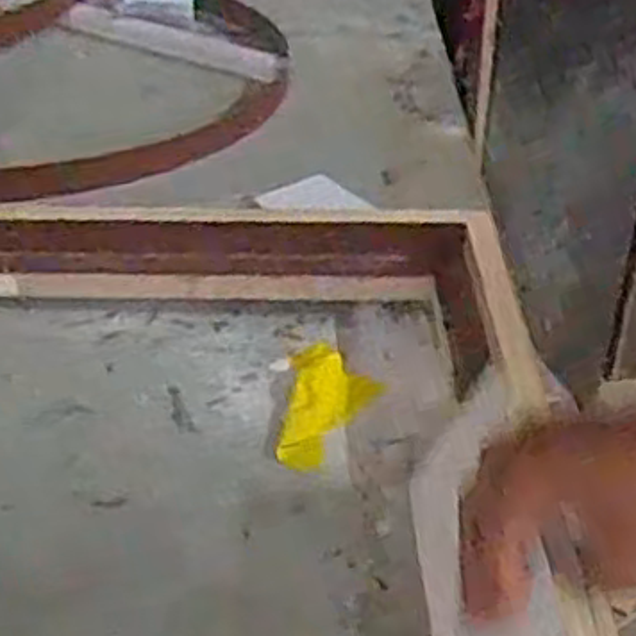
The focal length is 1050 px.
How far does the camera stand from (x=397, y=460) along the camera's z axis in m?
0.630

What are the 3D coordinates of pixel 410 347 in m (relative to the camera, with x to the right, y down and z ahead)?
(0.064, 0.021, 0.725)

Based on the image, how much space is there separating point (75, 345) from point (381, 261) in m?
0.217

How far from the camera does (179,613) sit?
0.526 m

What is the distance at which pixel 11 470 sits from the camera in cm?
61.9

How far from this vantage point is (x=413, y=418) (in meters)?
0.662

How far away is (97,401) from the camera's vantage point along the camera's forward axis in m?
0.674

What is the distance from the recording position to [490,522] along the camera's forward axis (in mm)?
442

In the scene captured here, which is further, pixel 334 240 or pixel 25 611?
pixel 334 240

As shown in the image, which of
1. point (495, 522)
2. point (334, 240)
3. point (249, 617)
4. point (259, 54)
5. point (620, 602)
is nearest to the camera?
point (620, 602)

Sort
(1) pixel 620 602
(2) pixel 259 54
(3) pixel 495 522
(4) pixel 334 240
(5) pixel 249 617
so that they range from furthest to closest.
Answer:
(2) pixel 259 54 → (4) pixel 334 240 → (5) pixel 249 617 → (3) pixel 495 522 → (1) pixel 620 602

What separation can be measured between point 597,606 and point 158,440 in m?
0.322

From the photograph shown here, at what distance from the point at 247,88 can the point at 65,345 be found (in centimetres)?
47.2

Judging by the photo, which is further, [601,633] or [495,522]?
[495,522]

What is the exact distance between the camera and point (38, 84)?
112.9 cm

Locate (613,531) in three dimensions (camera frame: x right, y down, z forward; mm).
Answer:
(120, 86, 411)

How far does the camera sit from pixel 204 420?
66.2cm

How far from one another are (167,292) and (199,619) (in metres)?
0.285

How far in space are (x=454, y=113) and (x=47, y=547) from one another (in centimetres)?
66.2

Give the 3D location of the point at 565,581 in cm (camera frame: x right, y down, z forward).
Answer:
(10.1, 10.7, 41.4)

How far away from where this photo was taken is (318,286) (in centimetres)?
74.7

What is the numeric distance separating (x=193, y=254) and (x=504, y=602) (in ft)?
1.294

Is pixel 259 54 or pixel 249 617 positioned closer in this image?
pixel 249 617
